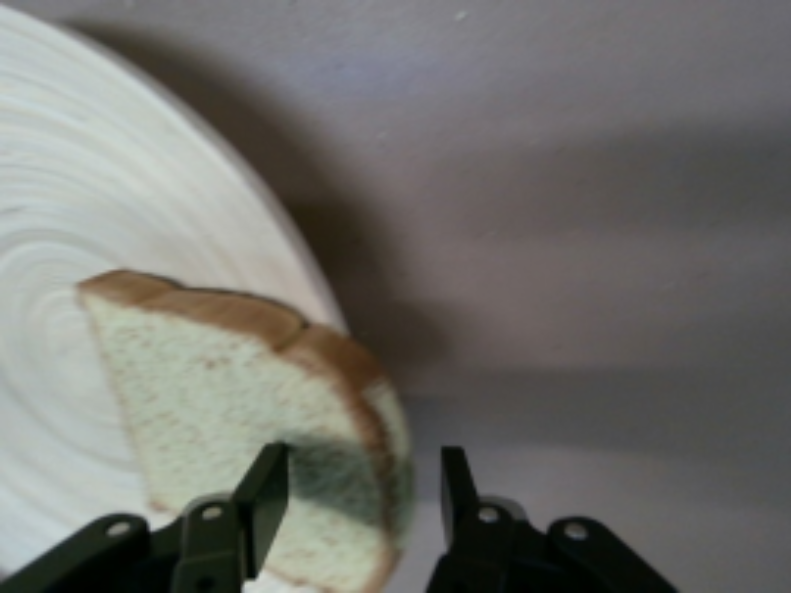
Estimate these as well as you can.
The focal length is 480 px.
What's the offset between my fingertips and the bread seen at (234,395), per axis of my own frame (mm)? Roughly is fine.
left 44mm, up 28mm and back 2mm
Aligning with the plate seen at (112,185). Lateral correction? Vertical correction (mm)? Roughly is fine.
left 95mm and up 100mm
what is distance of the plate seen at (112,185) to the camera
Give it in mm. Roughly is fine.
176mm
